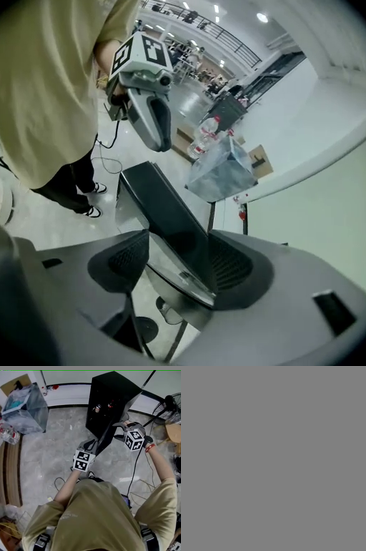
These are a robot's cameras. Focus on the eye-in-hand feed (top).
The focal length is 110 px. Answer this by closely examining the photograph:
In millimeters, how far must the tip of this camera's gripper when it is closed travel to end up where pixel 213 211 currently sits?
1643

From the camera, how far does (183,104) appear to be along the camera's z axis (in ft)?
7.858

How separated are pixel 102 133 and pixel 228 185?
178.0 cm

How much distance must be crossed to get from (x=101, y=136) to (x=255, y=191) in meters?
2.087

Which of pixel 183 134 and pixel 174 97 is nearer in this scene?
pixel 183 134

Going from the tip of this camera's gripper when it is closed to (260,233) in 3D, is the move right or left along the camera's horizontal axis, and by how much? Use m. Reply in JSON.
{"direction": "right", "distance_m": 0.883}

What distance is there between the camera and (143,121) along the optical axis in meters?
0.140

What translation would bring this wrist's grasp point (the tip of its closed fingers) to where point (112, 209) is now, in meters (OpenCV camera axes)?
(-0.690, 0.219, 0.845)

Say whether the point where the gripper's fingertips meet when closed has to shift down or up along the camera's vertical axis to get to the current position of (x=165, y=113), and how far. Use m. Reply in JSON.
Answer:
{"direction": "up", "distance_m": 0.179}

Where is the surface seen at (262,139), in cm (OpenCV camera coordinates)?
(130.1, -69.9, 146.8)

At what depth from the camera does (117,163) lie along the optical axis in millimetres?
1147

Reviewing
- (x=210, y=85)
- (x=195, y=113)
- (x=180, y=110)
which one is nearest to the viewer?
(x=180, y=110)

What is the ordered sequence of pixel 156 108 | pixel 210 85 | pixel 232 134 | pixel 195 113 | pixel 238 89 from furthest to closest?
pixel 210 85
pixel 238 89
pixel 195 113
pixel 232 134
pixel 156 108

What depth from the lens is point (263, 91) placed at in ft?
7.854

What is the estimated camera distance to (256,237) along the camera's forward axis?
1.044m

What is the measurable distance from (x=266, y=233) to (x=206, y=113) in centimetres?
249.3

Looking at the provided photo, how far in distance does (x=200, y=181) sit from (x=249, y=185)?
617 millimetres

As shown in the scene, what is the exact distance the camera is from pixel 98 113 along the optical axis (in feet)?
3.948

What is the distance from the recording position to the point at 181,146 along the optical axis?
5.913 feet

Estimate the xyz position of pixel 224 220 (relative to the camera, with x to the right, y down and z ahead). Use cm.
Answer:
(55.0, 50.4, 134.6)

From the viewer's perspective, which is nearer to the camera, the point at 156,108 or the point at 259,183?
the point at 156,108

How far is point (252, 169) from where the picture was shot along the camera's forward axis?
4.071 ft

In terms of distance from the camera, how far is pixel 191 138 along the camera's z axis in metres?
1.882

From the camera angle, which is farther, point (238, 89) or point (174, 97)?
point (238, 89)

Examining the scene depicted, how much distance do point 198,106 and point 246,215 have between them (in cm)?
323.8

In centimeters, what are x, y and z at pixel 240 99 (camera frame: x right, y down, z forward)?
(114.2, -160.6, 165.3)

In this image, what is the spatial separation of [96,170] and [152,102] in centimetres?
120.1
